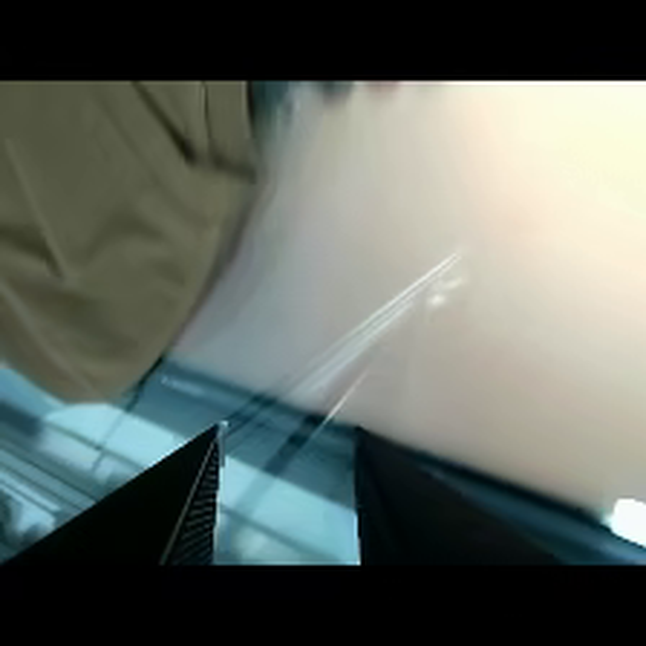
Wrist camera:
Q1. What's the 3D distance point (x=341, y=246) to point (x=220, y=171)?
A1. About 6.9 cm, straight-line.

Q2. I'm wondering how far point (x=304, y=393) is from point (x=537, y=488).
A2. About 11.9 cm apart.

Q3. Can you tell how much farther the camera is from point (x=304, y=393) than from point (x=387, y=122)?
A3. Roughly 8.6 cm farther from the camera.

Q4. Find which of point (x=128, y=413) and point (x=537, y=488) lies farther from the camera.
A4. I'd go with point (x=128, y=413).

Q5. Point (x=387, y=122) from point (x=209, y=235), distance?
A5. Around 11.1 cm.

